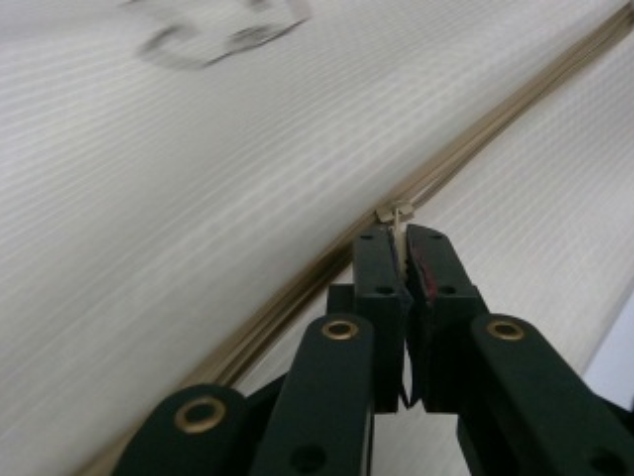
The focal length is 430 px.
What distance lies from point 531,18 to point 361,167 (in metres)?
0.103

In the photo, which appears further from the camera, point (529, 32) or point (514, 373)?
point (529, 32)

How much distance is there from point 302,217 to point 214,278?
28 mm

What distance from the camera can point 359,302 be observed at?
7.7cm

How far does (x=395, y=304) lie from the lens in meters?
0.076

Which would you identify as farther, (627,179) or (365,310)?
(627,179)

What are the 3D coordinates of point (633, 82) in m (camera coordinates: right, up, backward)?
(0.131, 0.065, -0.167)

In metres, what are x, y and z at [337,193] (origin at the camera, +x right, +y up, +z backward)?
(0.006, 0.013, -0.123)

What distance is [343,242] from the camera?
12.2 cm

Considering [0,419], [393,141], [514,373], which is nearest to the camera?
[514,373]

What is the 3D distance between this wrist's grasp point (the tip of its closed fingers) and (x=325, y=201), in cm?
2.6

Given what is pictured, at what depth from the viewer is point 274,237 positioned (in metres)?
0.115

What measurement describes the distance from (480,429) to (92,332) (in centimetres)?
8.9

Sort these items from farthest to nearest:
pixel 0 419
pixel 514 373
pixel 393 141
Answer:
pixel 393 141
pixel 0 419
pixel 514 373

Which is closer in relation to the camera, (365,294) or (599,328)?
(365,294)

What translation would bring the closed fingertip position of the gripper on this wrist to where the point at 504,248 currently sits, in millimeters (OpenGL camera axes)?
(41, 4, -22)

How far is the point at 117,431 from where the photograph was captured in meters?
0.100

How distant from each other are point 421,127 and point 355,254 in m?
0.065

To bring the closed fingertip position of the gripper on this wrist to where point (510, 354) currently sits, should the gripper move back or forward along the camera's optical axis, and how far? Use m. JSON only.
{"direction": "back", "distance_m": 0.050}

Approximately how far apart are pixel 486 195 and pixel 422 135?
2.9 centimetres

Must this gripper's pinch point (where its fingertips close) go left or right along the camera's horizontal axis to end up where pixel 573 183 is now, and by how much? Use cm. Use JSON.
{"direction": "right", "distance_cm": 7.7}

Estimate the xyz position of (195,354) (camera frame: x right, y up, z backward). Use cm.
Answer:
(-2.9, -2.7, -10.5)

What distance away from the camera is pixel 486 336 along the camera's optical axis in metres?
0.066

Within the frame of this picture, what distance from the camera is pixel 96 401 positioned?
10.1 centimetres

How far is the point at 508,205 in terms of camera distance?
14.1 cm

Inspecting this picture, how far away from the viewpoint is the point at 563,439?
0.046 metres

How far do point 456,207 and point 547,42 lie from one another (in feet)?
0.275
